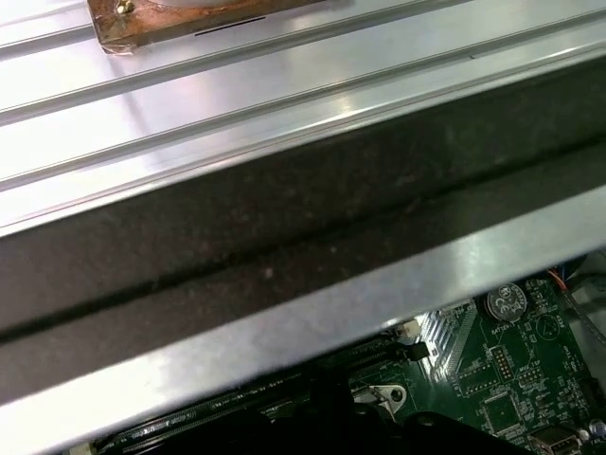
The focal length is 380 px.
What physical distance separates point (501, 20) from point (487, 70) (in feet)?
0.125

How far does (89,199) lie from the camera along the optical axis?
20.3 cm

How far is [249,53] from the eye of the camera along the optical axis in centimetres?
22.4

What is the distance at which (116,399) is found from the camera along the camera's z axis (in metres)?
0.031

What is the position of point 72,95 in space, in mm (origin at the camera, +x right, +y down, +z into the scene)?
(-132, -78, 212)

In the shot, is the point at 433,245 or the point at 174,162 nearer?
the point at 433,245

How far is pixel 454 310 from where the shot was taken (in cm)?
18.4

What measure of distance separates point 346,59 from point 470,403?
0.201 meters

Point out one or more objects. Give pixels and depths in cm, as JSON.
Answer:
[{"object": "case wall", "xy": [283, 227], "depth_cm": 3.3}]

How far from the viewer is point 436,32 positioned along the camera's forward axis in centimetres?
23.4

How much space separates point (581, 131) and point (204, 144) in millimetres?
199

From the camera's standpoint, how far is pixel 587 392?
0.592ft

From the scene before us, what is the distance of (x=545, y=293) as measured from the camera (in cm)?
18.9

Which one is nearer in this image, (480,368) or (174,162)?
(480,368)

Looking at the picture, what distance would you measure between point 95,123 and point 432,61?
0.204m

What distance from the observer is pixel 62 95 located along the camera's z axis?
0.212 m

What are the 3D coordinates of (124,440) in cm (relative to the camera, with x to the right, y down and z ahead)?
(-7.8, 9.0, 16.1)
